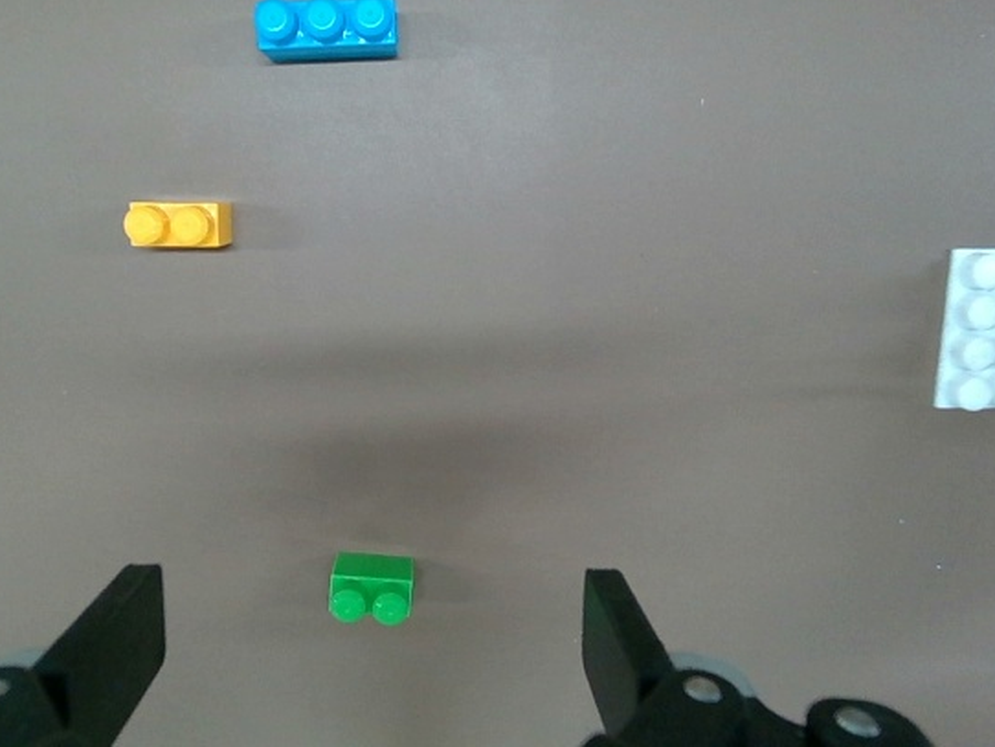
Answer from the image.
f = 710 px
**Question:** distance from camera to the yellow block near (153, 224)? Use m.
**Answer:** about 0.485 m

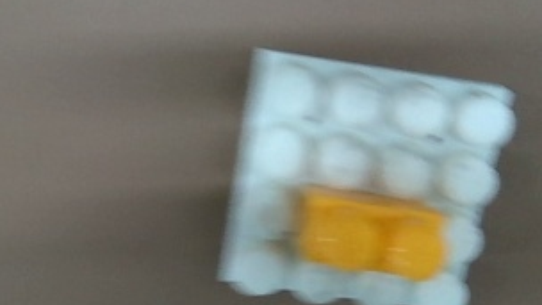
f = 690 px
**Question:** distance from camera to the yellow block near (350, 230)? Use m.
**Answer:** about 0.315 m

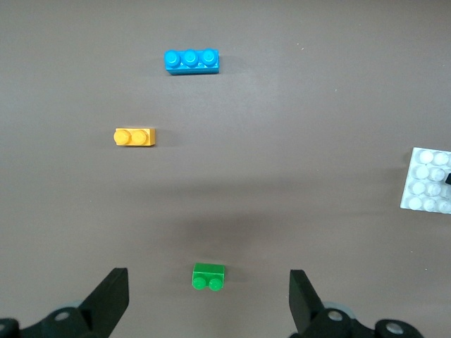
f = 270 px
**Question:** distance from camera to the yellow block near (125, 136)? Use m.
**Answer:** about 0.483 m

